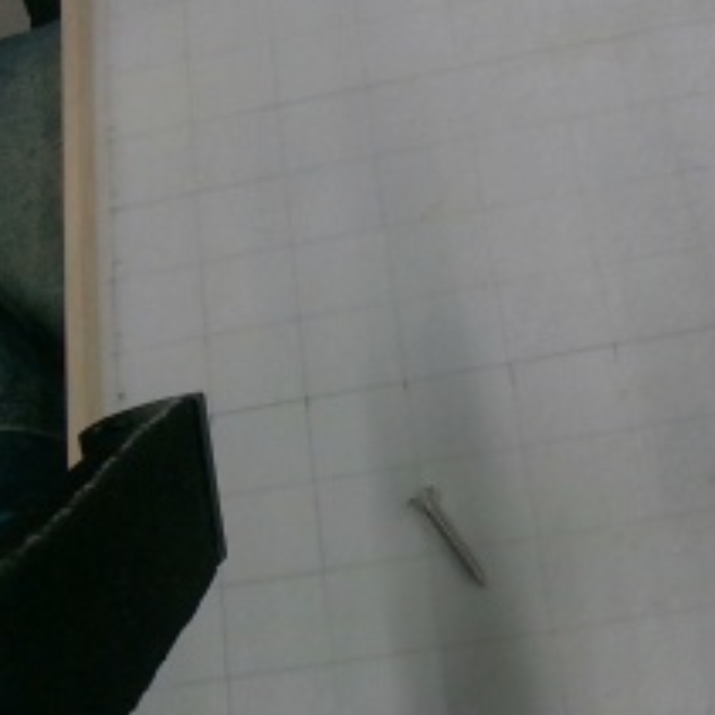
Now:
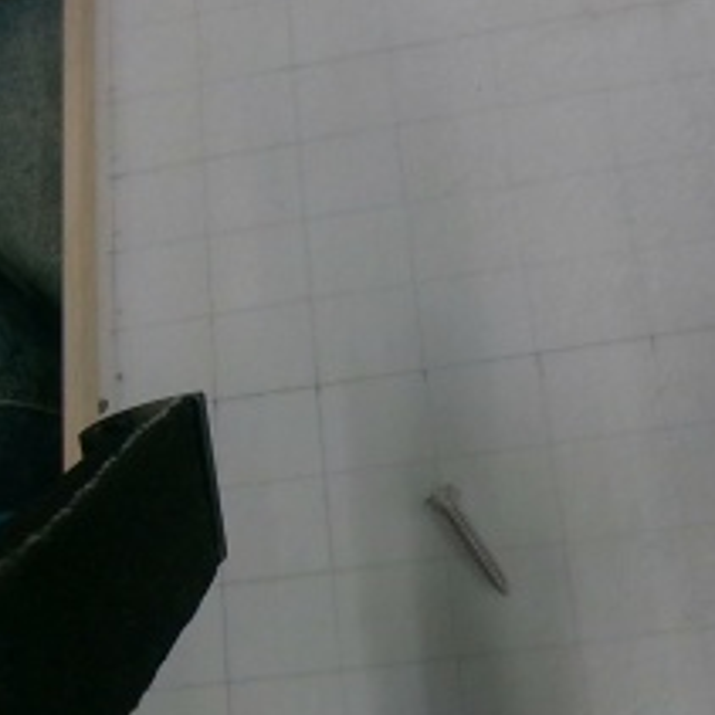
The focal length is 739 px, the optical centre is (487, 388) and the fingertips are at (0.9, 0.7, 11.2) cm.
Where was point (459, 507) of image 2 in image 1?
[440, 507]
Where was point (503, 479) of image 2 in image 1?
[480, 480]
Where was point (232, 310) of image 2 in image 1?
[226, 330]
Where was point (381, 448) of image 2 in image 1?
[366, 455]
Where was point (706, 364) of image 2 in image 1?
[665, 368]
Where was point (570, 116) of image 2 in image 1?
[536, 144]
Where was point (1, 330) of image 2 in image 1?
[2, 359]
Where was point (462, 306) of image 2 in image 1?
[439, 321]
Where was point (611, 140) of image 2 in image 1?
[574, 165]
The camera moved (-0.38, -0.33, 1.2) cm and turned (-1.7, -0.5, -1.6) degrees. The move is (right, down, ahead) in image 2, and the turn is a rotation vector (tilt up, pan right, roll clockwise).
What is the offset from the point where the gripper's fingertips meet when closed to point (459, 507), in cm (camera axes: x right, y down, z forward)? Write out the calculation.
In image 1: (440, 507)
Lens distortion: small
Without the rotation = (440, 507) rotated by (1.7, 0.5, 1.6) degrees = (444, 483)
Parallax in y = 483 - 507 = -24 px
Pixels from centre = 483 - 388 = 95 px
Depth = (focal length * move down - pixels from centre * move ahead) / parallax = (739 * (-0.33) - 95 * 1.2) / (-24) = (-243.87 - 114) / (-24) = -357.87 / (-24) = 14.9 cm
Right of the camera = (x - centre x) * depth / focal length = (459 - 487) * 14.9 / 739 = -0.6 cm
Down from the camera = (y - centre y) * depth / focal length = (507 - 388) * 14.9 / 739 = 2.4 cm
Offset = (right, down, depth) - fingertips = (-0.6, 2.4, 14.9) - (0.9, 0.7, 11.2) = (-1.5, 1.7, 3.7) cm
Is that point where the fingertips would close? no
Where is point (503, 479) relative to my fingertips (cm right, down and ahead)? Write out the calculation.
In image 1: (480, 480)
Lens distortion: small
Without the rotation = (480, 480) rotated by (1.7, 0.5, 1.6) degrees = (484, 458)
Parallax in y = 458 - 479 = -21 px
Pixels from centre = 458 - 388 = 70 px
Depth = (focal length * move down - pixels from centre * move ahead) / parallax = (739 * (-0.33) - 70 * 1.2) / (-21) = (-243.87 - 84) / (-21) = -327.87 / (-21) = 15.6 cm
Right of the camera = (x - centre x) * depth / focal length = (503 - 487) * 15.6 / 739 = 0.3 cm
Down from the camera = (y - centre y) * depth / focal length = (479 - 388) * 15.6 / 739 = 1.9 cm
Offset = (right, down, depth) - fingertips = (0.3, 1.9, 15.6) - (0.9, 0.7, 11.2) = (-0.6, 1.2, 4.4) cm
Is that point where the fingertips would close? no
